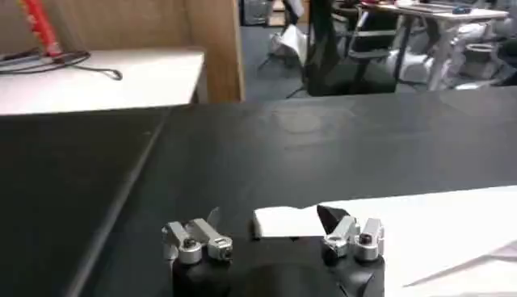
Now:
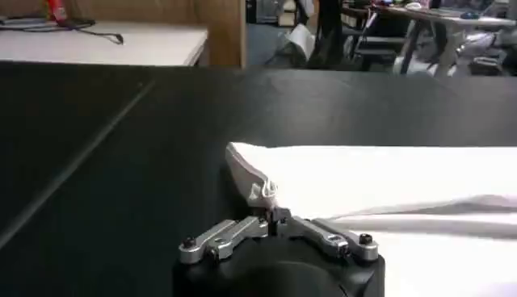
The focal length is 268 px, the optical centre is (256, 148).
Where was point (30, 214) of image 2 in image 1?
out of view
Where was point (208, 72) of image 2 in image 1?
[211, 109]
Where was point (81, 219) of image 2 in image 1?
out of view
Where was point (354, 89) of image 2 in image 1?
[358, 117]
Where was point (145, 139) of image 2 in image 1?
[161, 201]
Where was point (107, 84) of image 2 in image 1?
[113, 134]
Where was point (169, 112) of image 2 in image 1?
[180, 165]
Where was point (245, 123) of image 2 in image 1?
[257, 171]
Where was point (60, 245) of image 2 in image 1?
out of view
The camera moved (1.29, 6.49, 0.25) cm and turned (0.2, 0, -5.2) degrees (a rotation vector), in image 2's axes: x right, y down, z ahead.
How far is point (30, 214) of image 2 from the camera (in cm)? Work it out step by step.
Match in image 1: out of view, so can't triangulate
Depth by eye ~ 21.8 cm
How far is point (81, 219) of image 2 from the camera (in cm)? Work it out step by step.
Match in image 1: out of view, so can't triangulate
Depth by eye ~ 21.6 cm
